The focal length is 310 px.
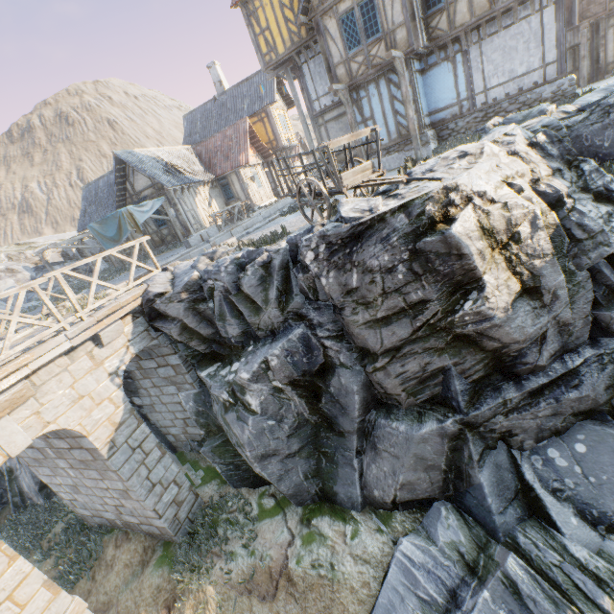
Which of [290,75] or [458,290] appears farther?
[290,75]

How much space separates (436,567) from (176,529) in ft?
21.2

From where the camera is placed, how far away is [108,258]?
24250 mm

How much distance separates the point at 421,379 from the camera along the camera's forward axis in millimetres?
6547

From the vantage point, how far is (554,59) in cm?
1166

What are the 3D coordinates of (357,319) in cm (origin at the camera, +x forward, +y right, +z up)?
(614, 101, -26)

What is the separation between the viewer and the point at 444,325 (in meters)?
6.07

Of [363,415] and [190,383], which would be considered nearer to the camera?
[363,415]

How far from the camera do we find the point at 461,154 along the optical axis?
603 centimetres

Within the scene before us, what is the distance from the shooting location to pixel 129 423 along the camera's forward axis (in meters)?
7.57

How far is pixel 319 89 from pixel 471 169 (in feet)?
48.4

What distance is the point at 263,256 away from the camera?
6.79 meters

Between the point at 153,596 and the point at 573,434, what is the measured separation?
10541mm

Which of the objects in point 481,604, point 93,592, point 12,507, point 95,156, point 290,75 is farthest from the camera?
point 95,156

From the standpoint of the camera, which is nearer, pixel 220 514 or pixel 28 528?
pixel 220 514

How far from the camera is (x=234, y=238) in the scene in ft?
37.8

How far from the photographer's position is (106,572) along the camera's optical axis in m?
8.48

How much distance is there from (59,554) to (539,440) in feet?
45.5

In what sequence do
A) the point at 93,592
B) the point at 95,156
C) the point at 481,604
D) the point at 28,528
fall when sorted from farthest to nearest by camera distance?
the point at 95,156 → the point at 28,528 → the point at 93,592 → the point at 481,604

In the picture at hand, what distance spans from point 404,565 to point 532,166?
886 cm

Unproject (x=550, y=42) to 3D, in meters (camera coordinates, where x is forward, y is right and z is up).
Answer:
(11.50, 9.11, 9.90)

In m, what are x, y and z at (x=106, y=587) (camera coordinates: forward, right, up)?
(8.13, -5.32, -7.43)

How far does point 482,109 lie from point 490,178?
35.6ft
